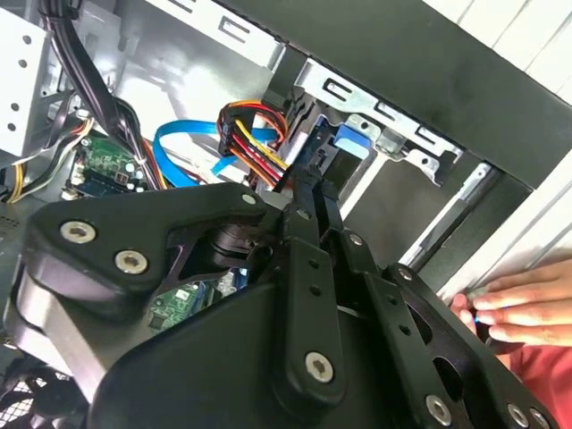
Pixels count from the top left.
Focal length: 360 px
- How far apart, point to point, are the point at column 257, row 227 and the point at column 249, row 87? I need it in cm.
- Approx. 23.0 cm
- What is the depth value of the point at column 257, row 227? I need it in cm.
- Approx. 11.0 cm
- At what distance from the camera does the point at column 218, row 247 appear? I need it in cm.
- Approx. 10.9 cm
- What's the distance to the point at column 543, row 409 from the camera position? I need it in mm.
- Approx. 83 mm
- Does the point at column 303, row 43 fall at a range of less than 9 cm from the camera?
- No
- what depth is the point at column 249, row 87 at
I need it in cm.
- Approx. 30.8 cm
